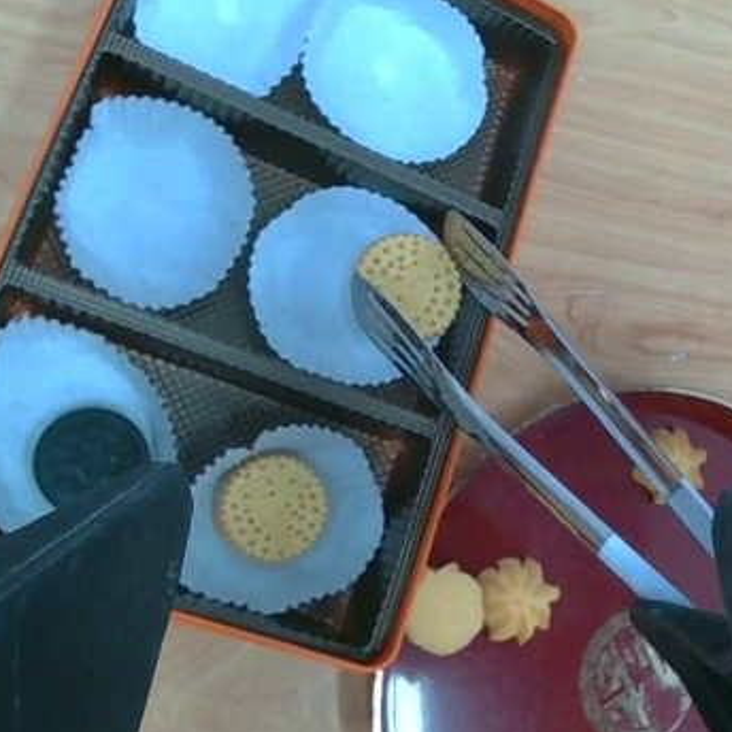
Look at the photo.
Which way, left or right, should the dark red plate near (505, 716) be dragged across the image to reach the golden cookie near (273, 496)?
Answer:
left
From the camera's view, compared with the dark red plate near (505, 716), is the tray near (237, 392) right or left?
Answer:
left
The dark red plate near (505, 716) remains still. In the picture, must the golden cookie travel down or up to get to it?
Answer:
down
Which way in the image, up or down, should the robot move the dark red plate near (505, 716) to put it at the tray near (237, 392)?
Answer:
up
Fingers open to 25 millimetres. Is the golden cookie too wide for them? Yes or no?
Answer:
yes
